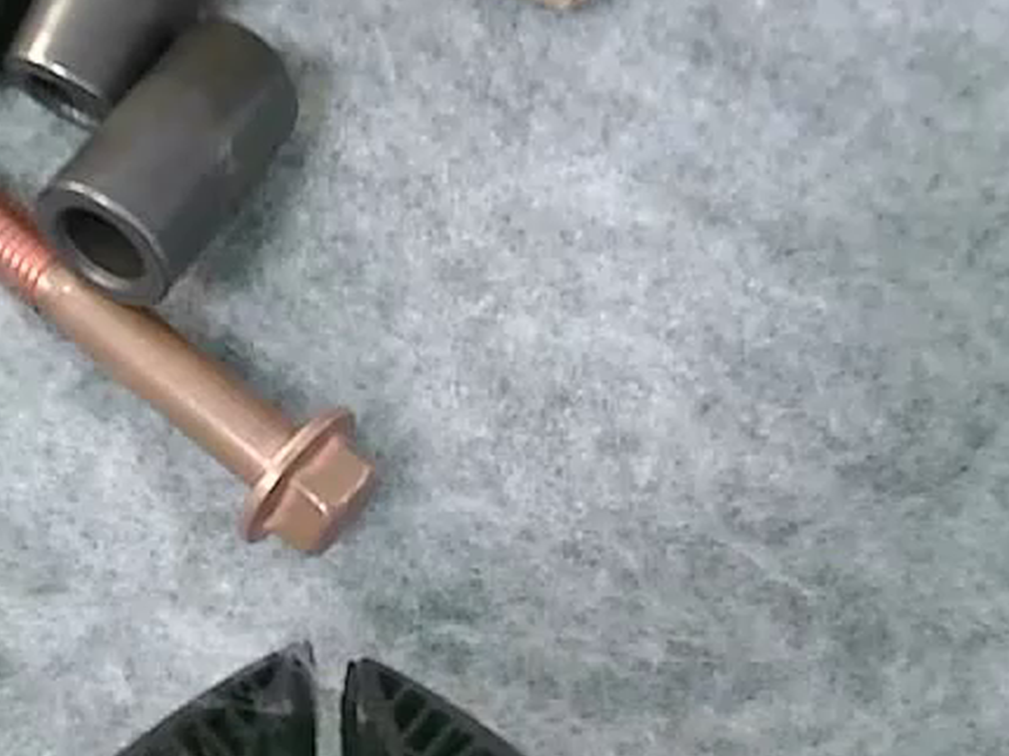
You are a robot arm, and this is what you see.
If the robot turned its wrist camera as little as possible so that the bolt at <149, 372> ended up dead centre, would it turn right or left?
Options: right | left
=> left
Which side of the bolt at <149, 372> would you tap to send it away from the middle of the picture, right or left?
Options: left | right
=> right
